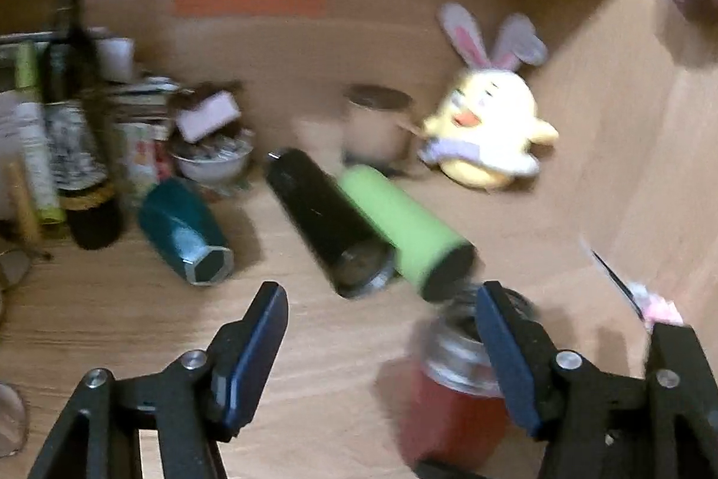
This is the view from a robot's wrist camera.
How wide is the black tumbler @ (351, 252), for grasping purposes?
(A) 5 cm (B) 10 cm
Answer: A
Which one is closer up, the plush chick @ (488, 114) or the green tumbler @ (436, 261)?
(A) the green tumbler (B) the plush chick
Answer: A
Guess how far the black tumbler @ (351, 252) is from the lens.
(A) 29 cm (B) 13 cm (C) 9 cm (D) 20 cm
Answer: A
